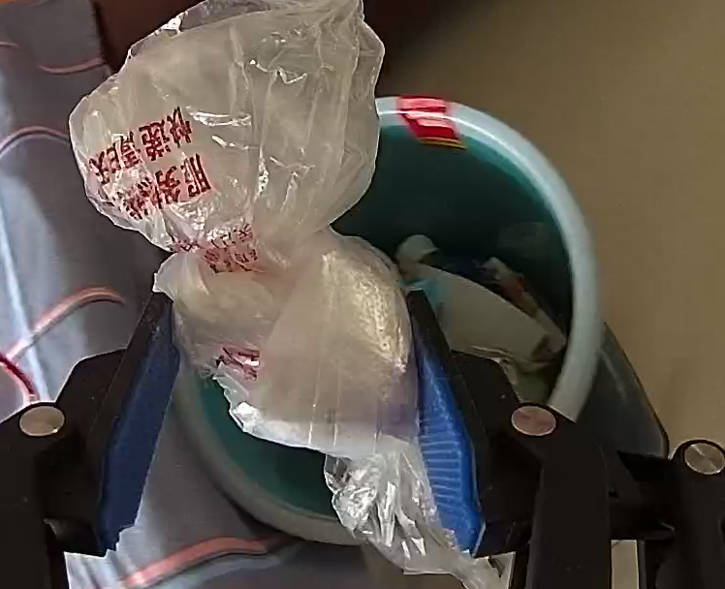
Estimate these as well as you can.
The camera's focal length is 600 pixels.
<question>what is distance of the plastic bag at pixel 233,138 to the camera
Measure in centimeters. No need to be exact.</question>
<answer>11 cm</answer>
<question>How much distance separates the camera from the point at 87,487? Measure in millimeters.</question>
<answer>69 mm</answer>
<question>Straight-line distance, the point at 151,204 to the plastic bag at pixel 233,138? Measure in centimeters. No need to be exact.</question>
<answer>2 cm</answer>
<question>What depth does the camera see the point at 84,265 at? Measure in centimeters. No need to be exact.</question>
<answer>31 cm</answer>
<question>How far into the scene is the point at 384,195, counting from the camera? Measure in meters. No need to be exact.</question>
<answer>0.40 m</answer>
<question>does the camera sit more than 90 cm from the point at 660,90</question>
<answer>No</answer>
